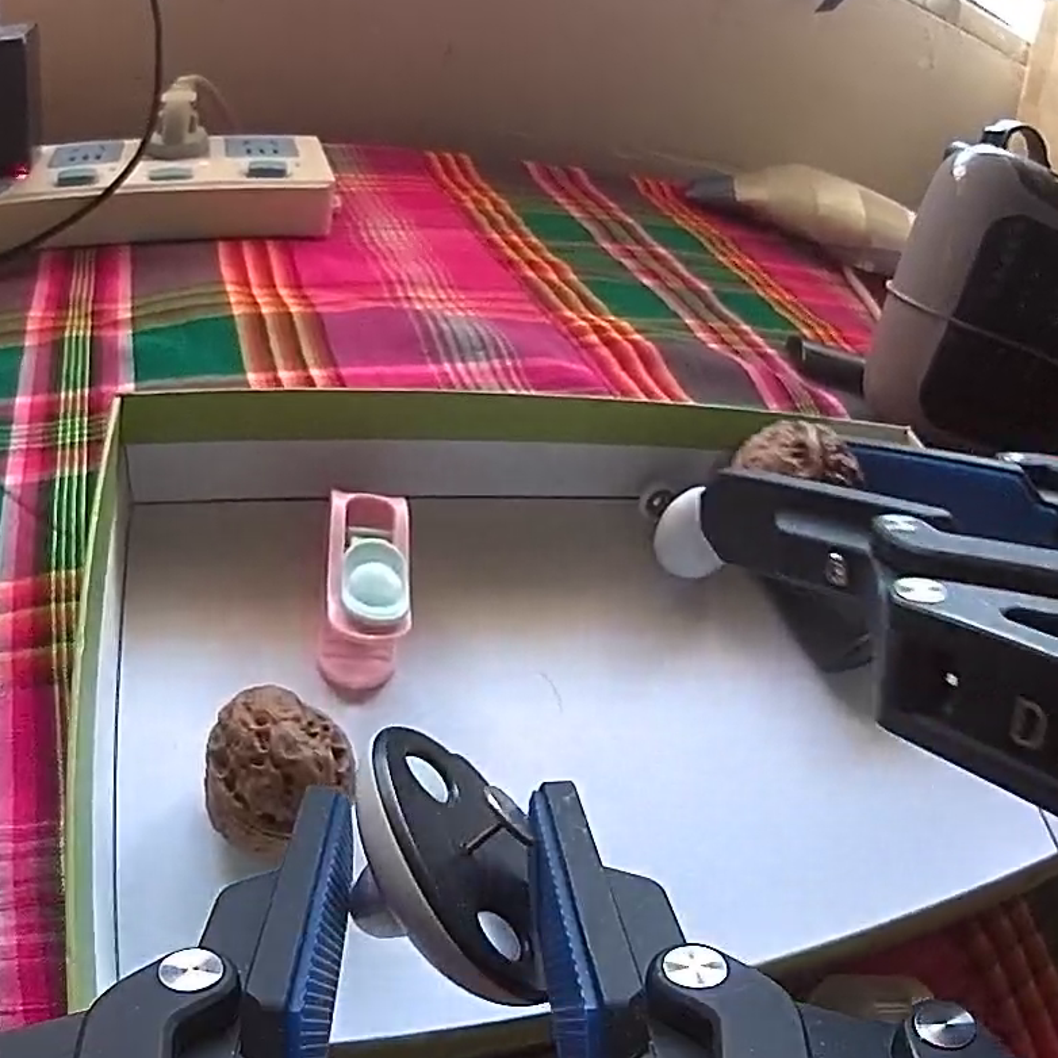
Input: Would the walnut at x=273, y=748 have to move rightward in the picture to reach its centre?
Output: Yes.
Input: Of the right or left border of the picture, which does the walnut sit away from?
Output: Right.
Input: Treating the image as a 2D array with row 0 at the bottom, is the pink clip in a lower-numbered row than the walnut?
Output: No.
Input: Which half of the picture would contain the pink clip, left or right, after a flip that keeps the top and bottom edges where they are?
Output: Right.
